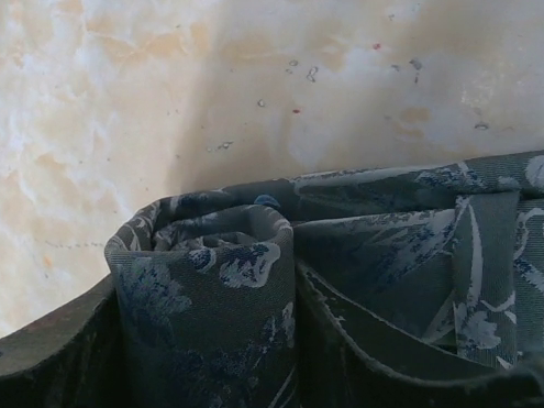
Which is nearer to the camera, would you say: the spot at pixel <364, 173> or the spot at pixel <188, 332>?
Depth-wise, of the spot at pixel <364, 173> and the spot at pixel <188, 332>, the nearer is the spot at pixel <188, 332>.

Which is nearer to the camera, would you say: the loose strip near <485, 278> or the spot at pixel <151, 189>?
Depth-wise, of the loose strip near <485, 278> and the spot at pixel <151, 189>, the nearer is the loose strip near <485, 278>.

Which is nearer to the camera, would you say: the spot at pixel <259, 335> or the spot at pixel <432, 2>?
Depth-wise, of the spot at pixel <259, 335> and the spot at pixel <432, 2>, the nearer is the spot at pixel <259, 335>.

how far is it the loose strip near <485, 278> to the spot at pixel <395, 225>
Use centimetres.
The spot at pixel <395, 225> lies at a distance from the loose strip near <485, 278> of about 2.4 centimetres.

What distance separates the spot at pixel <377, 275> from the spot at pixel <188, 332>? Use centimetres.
From the spot at pixel <377, 275> to the spot at pixel <188, 332> it is 5.7 centimetres.

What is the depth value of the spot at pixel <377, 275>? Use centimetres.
From where the picture was taken, the spot at pixel <377, 275> is about 12.9 centimetres away.

